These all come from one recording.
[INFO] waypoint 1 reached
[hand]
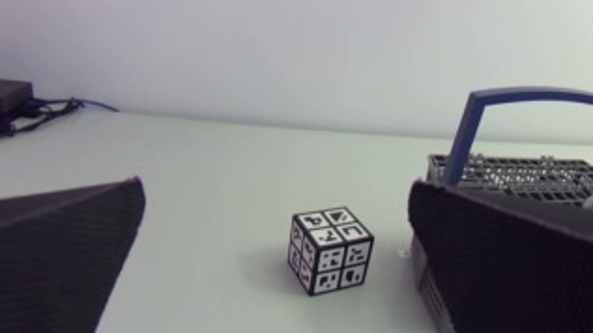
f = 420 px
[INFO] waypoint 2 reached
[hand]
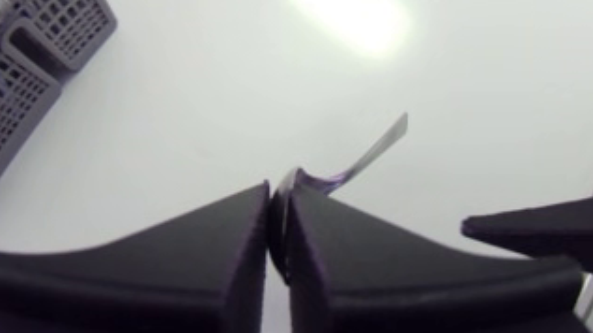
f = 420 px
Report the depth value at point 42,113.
It's about 10 in away.

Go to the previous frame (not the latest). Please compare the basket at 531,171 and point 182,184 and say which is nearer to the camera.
Going with the basket at 531,171.

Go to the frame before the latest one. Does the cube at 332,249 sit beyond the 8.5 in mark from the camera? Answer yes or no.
Yes

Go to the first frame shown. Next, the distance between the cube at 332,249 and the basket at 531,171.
Roughly 9 in.

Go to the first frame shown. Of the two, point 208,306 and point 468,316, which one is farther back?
Point 208,306 sits farther back.

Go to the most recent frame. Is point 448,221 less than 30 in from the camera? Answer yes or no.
Yes

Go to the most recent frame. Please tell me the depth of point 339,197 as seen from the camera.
It's roughly 11 in from the lens.

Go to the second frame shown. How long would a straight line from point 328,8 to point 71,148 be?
My estimate is 8 in.

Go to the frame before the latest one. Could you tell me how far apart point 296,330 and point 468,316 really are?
It comes to 12 in.

